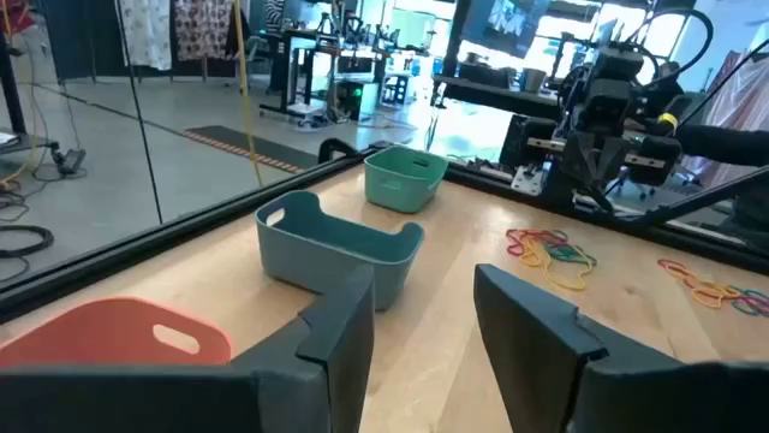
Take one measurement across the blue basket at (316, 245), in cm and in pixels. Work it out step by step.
Physical span ≈ 13.9 cm
Opposite edges: (257, 225), (408, 270)
Span in the image = sqrt((408 - 257)^2 + (270 - 225)^2) = 158 px
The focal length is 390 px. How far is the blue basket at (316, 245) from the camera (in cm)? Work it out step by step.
Distance from the camera = focal length * physical span / span in the image = 390 * 13.9 / 158 = 34.3 cm
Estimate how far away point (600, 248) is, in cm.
58.0
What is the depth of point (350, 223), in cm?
42.8
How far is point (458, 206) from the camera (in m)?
0.636
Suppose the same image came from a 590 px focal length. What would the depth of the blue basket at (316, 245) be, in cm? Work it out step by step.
Distance from the camera = focal length * physical span / span in the image = 590 * 13.9 / 158 = 51.9 cm
